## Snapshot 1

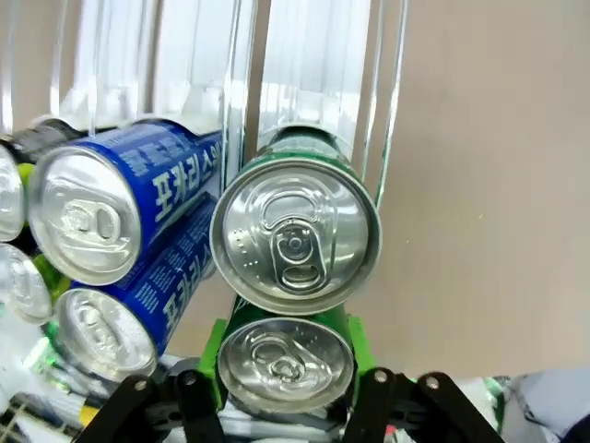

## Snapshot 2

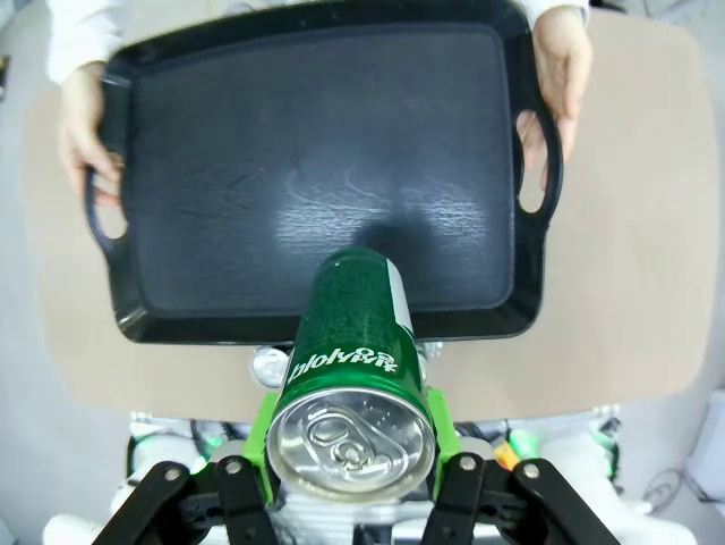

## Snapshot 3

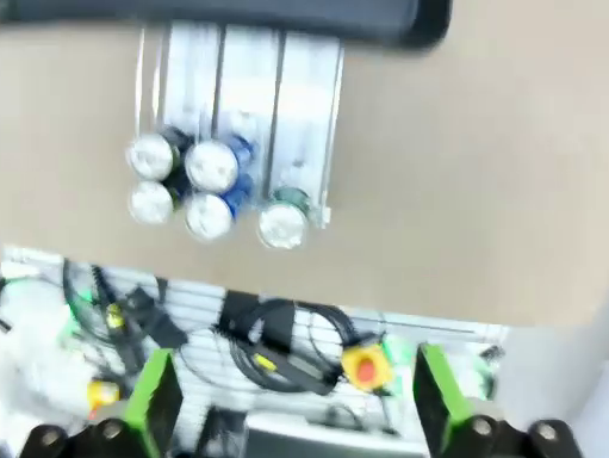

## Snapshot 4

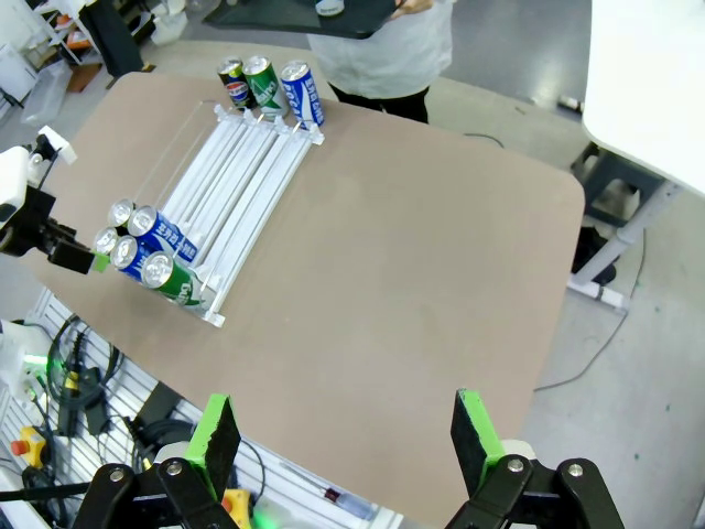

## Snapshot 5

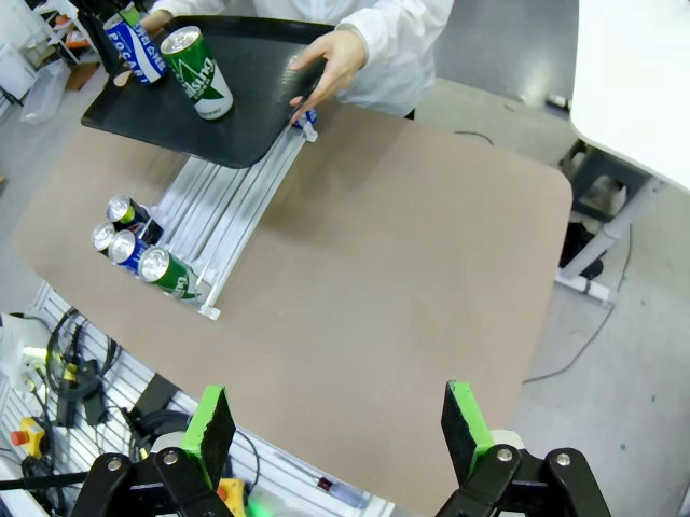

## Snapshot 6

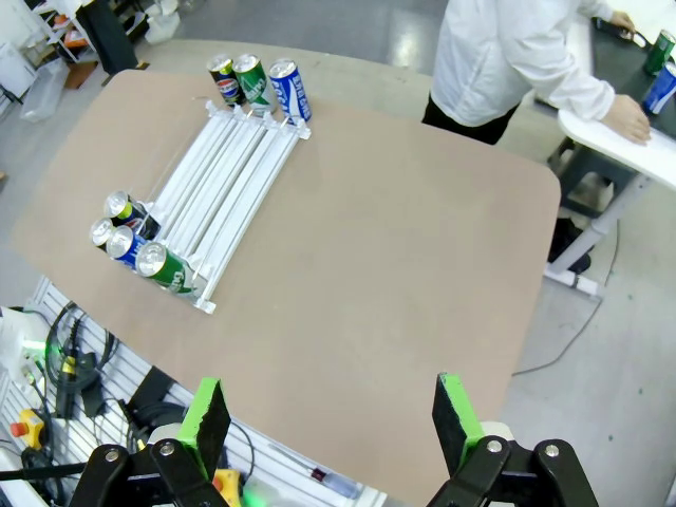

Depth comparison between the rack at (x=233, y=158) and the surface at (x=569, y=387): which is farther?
the surface at (x=569, y=387)
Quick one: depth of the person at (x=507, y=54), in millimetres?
~594 millimeters
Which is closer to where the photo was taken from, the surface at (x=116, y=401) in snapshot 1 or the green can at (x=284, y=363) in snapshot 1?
the surface at (x=116, y=401) in snapshot 1
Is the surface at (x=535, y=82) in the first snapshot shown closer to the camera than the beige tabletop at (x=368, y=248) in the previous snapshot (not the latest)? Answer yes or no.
yes
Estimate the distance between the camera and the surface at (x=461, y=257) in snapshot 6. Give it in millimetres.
~577 millimeters
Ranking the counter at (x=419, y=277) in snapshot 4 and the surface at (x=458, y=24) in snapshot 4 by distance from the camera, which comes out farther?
the surface at (x=458, y=24) in snapshot 4
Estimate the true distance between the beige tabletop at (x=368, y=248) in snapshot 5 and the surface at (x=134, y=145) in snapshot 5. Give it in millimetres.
~603 millimeters
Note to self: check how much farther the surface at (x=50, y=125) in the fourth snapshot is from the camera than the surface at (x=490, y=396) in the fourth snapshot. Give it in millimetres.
~1786 millimeters
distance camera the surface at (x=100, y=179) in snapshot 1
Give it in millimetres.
~95 millimeters
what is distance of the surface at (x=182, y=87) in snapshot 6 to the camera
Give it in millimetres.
~820 millimeters
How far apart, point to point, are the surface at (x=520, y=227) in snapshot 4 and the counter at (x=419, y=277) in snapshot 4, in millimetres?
~182 millimeters
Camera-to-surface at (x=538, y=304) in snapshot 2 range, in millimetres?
~325 millimeters
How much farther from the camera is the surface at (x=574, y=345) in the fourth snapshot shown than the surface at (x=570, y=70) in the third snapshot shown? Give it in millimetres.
868 millimeters
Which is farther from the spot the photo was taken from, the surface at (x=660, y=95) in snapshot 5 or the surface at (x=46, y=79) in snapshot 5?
the surface at (x=46, y=79) in snapshot 5
